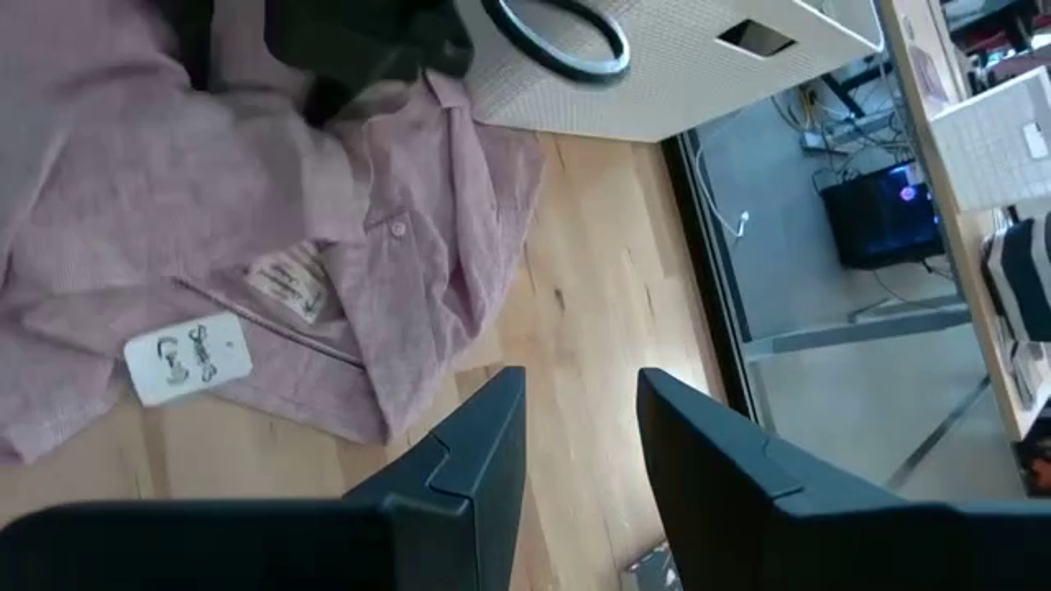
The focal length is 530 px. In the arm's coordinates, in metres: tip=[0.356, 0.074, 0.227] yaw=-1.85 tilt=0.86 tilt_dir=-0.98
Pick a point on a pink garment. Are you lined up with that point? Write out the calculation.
Pink garment: at (169, 181)
Where the gripper would land if lowered straight down: (291, 418)
Gap right in the image ~ -0.076 m
Gap up in the image ~ 0.105 m
Image right, in the arm's axes = (cos(yaw), sin(yaw)) = (cos(-1.85), sin(-1.85)) = (-0.276, -0.961)
Image up, in the arm's axes = (-sin(yaw), cos(yaw)) = (0.961, -0.276)
Move = gap right * image right + gap up * image up = -0.076 * (-0.276, -0.961) + 0.105 * (0.961, -0.276) = (0.122, 0.044) m
Goal = tip + move = (0.356, 0.074) + (0.122, 0.044) = (0.478, 0.118) m
Distance to move = sqrt(0.122**2 + 0.044**2) = 0.130 m
Lined up (within 0.02 m)? 0.130 >= 0.02, so no
